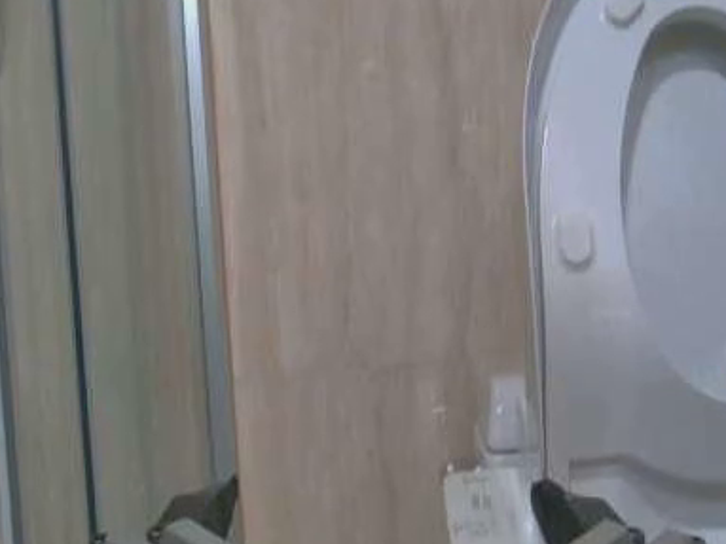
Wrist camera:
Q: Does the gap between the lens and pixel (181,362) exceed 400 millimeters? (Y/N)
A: Y
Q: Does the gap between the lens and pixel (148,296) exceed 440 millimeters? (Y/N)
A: Y
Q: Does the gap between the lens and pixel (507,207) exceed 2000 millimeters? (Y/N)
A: N
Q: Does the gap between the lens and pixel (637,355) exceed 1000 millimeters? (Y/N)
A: N
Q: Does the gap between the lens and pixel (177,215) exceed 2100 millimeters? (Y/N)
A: N
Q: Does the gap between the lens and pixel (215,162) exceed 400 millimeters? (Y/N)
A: Y
